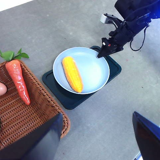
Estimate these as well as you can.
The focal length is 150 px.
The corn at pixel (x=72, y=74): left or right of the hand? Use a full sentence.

The side of the gripper that the corn at pixel (x=72, y=74) is on is the left.

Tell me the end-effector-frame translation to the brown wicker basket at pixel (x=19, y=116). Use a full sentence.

The TCP reaches the brown wicker basket at pixel (x=19, y=116) after a tool-frame translation of 230 millimeters to the left, 185 millimeters down and 273 millimeters forward.

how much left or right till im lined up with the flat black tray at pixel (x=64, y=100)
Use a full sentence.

Compared with the fingertips, the flat black tray at pixel (x=64, y=100) sits off to the side by 113 millimeters to the left.

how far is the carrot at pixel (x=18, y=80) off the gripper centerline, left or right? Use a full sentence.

Laterally, the carrot at pixel (x=18, y=80) lies away from the gripper tips by 238 millimeters to the left.

